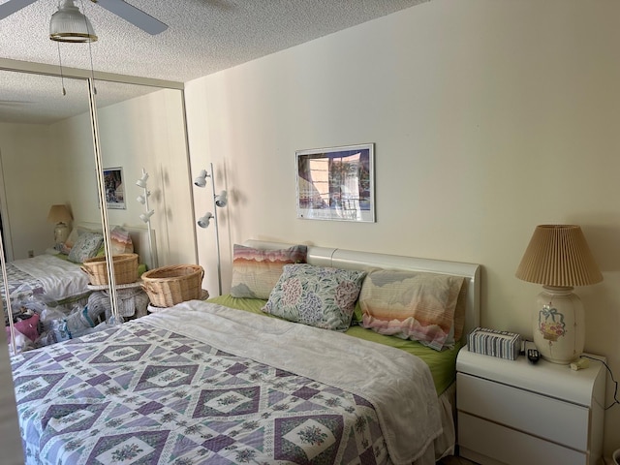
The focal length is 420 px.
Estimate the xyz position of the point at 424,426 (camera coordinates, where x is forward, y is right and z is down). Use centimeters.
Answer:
(186, 51, 86)

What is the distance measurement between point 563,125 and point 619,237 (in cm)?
57

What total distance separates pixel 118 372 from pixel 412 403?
4.37ft

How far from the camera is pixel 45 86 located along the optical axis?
10.0 ft

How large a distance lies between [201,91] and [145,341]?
2.34 m

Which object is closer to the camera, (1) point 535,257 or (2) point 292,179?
(1) point 535,257

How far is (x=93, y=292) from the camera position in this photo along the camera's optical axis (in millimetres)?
3398

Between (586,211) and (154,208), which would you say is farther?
(154,208)

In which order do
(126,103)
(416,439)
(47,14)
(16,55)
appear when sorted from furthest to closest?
(126,103), (16,55), (47,14), (416,439)

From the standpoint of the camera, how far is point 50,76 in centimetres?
306

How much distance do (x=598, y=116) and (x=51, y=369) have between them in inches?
109

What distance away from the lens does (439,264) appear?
2.41 m

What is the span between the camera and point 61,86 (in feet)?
10.3

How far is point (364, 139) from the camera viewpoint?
2705mm

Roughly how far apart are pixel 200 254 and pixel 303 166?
1553 millimetres

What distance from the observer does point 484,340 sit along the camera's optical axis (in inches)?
81.3

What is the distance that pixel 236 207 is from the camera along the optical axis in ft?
11.9

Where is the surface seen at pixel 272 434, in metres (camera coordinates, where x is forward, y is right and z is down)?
(1.46, -0.13, 0.70)

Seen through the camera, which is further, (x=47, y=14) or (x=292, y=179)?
(x=292, y=179)

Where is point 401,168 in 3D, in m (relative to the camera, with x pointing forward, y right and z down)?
(2.56, 0.55, -0.39)

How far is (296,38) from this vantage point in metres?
2.82

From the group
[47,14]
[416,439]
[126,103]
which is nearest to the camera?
[416,439]

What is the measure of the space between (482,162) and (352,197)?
866mm
